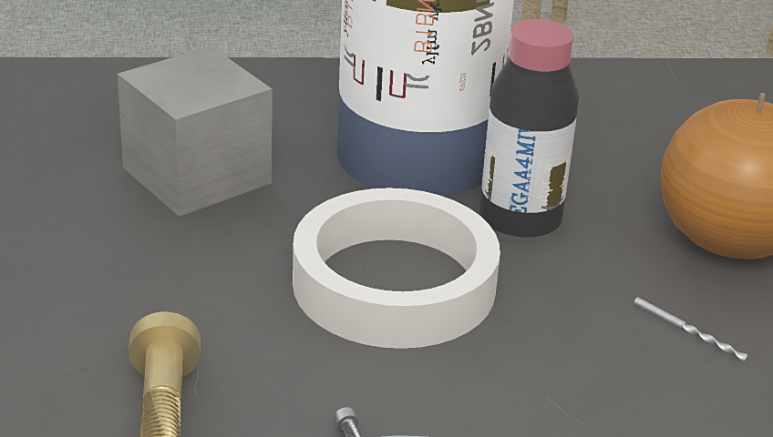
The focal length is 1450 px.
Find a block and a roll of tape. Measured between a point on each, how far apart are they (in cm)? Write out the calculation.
Block: at (195, 129), depth ~ 71.4 cm
Roll of tape: at (386, 309), depth ~ 64.2 cm
Difference across the image ~ 12.7 cm
Depth difference = 71.4 - 64.2 = 7.2 cm
Straight-line distance = sqrt(difference across the image**2 + depth difference**2) = sqrt(12.7**2 + 7.2**2) = 14.6 cm
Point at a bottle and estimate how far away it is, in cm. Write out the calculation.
Location: (530, 132)
Edge pixels: (516, 236), (544, 19)
Size in pixels = sqrt((544 - 516)**2 + (236 - 19)**2) = 219 px
Physical size ~ 11.1 cm
Distance = focal length * physical size / size in pixels = 1450 * 11.1 / 219 = 73.5 cm
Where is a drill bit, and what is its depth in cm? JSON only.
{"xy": [687, 328], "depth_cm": 67.3}
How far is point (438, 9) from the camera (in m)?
0.700
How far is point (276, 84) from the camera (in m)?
0.856
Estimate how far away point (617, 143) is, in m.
0.817
